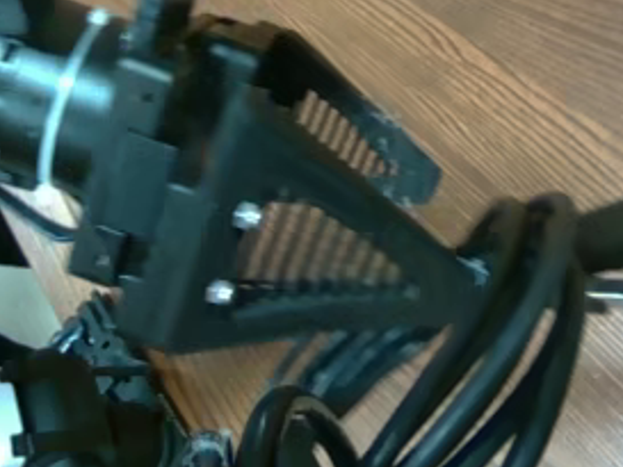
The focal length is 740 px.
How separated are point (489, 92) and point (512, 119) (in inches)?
1.18

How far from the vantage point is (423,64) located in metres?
0.58

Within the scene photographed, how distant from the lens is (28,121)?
0.20 m

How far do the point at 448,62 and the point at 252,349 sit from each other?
0.27 m

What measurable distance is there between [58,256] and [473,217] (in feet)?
1.36

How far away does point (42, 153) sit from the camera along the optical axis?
0.20 m

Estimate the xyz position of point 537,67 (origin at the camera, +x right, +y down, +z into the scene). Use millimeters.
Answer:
(161, -120, 534)

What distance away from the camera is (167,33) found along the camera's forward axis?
193 mm

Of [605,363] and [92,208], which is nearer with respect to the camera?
[92,208]

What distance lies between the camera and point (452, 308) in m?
0.19

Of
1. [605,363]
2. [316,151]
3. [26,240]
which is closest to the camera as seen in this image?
[316,151]

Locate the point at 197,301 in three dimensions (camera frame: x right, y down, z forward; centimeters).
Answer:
(-2.8, 1.6, 17.7)

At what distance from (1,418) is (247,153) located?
34.3 centimetres

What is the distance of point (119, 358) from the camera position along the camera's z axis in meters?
0.61

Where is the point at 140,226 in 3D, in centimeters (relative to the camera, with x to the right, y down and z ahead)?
(-4.3, -0.2, 18.4)

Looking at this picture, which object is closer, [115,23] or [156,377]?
[115,23]

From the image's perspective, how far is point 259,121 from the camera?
0.523ft

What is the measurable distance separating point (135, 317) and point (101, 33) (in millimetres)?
83

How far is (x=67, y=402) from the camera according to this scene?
1.521ft

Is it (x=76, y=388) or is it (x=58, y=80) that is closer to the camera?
(x=58, y=80)

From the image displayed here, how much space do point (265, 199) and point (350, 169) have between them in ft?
0.07

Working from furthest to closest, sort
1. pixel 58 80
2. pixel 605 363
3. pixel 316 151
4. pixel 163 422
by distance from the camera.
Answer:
pixel 163 422 → pixel 605 363 → pixel 58 80 → pixel 316 151

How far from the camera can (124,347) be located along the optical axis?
61.0cm
